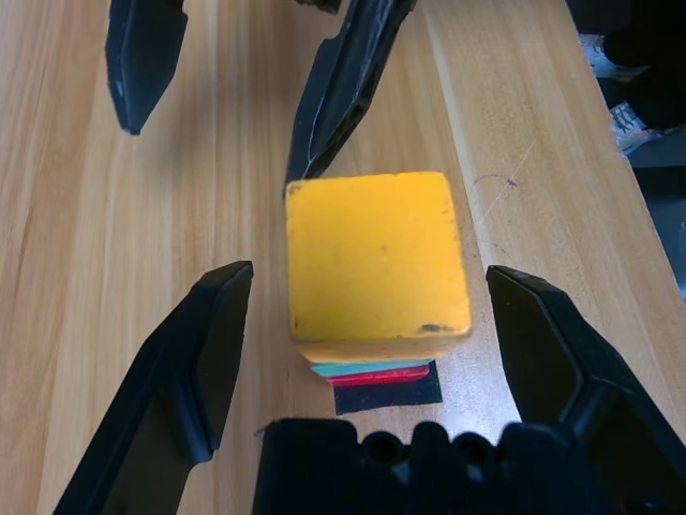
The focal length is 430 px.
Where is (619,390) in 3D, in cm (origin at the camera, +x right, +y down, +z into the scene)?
(4.8, 2.3, 7.3)

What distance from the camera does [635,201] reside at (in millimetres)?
220

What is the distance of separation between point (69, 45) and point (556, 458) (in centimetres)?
35.8

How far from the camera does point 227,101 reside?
26.0 centimetres

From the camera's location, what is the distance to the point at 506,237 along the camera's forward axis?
0.713 feet

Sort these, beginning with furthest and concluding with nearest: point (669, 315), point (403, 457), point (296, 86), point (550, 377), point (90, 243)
point (296, 86) > point (90, 243) > point (669, 315) > point (550, 377) > point (403, 457)

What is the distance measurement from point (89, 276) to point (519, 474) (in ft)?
0.76

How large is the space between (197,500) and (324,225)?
0.16 metres

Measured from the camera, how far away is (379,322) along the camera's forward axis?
0.09m

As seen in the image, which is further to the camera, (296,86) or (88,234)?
(296,86)

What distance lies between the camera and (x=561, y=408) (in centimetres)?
8.2

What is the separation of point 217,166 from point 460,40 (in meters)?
0.17

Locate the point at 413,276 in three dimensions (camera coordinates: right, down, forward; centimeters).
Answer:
(1.5, 0.3, 8.9)

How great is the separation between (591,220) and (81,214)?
0.28 m

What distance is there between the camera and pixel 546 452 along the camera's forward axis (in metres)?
0.06

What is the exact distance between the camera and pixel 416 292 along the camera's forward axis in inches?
3.45

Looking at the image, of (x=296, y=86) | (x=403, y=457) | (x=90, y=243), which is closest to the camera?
(x=403, y=457)

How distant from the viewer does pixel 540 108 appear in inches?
9.62

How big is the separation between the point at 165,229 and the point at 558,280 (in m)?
0.21

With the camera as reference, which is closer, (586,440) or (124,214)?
(586,440)

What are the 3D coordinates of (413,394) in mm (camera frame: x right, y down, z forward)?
(32, 61, 193)

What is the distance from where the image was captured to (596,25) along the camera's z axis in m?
1.03

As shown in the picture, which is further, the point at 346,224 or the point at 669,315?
the point at 669,315
